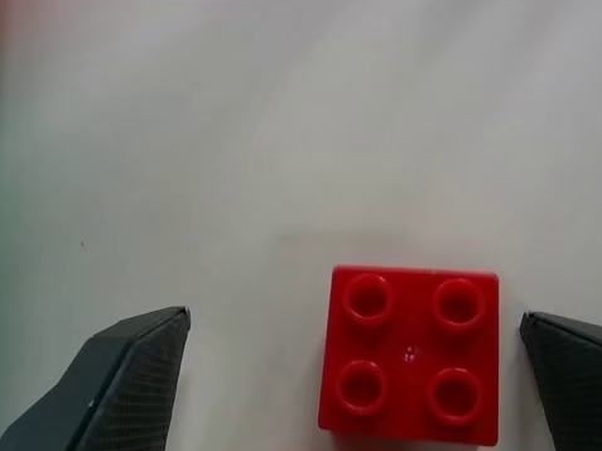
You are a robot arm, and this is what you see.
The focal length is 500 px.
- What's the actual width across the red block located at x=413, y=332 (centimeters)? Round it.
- roughly 3 cm
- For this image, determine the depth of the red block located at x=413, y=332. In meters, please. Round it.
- Roughly 0.09 m.
